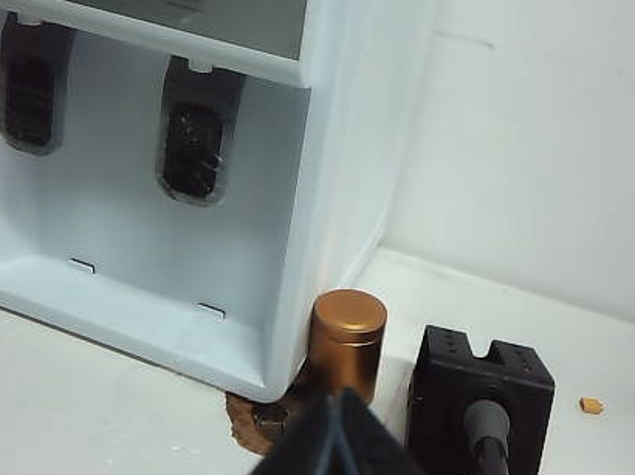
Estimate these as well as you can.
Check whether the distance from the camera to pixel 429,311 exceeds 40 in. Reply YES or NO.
NO.
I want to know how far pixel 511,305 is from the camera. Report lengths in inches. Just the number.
23.3
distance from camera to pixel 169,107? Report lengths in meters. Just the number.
0.374
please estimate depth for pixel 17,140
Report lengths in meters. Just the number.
0.410
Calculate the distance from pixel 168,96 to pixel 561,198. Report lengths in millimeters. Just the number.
351
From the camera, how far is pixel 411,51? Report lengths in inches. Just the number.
19.3
